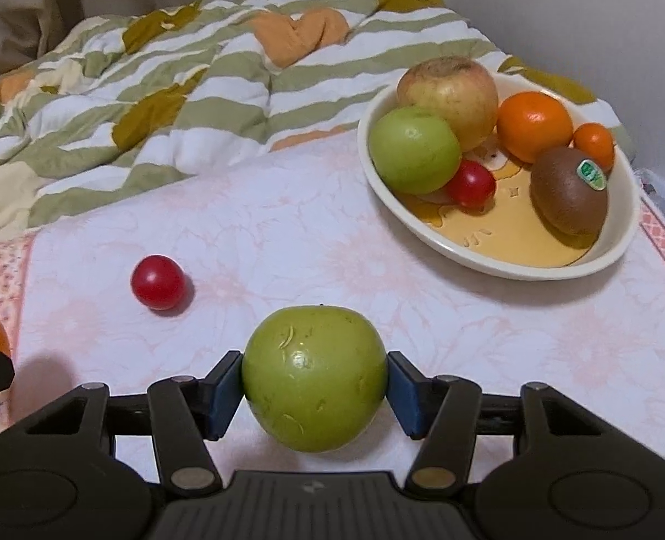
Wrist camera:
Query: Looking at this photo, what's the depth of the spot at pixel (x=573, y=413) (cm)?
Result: roughly 7.5 centimetres
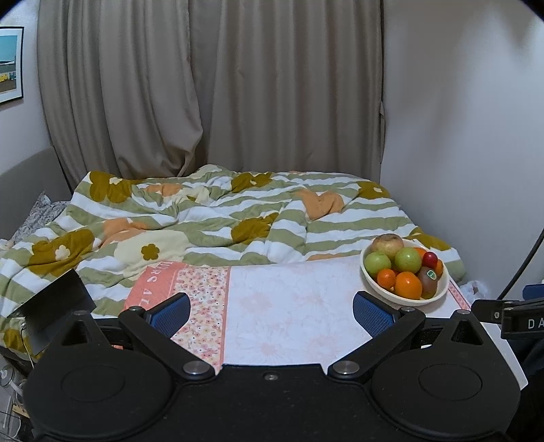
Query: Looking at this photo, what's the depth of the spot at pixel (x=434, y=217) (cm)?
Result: roughly 103.0 centimetres
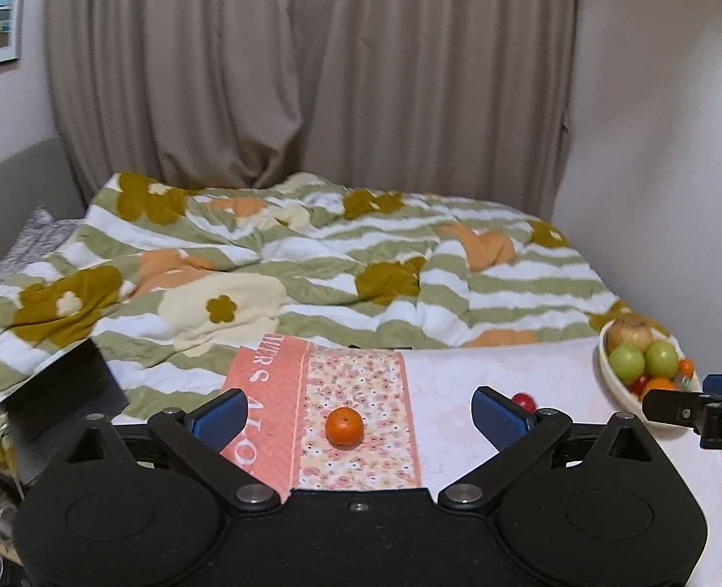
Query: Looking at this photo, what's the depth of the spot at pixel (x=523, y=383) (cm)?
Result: roughly 38.1 centimetres
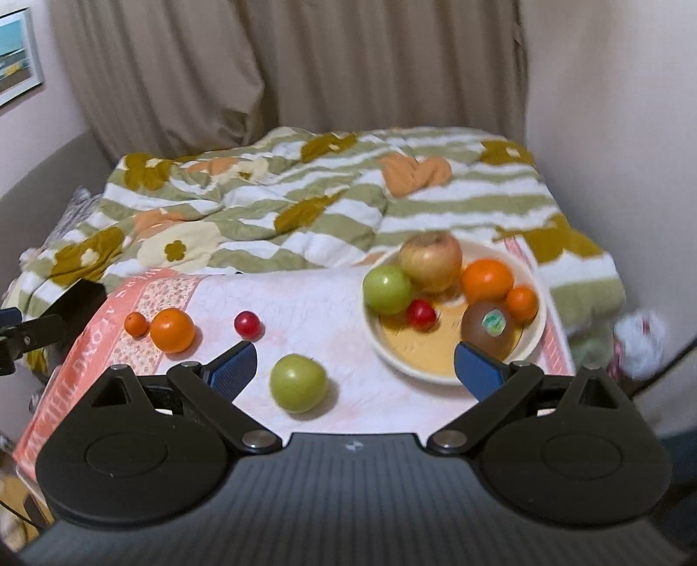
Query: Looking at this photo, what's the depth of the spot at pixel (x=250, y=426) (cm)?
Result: roughly 6.2 centimetres
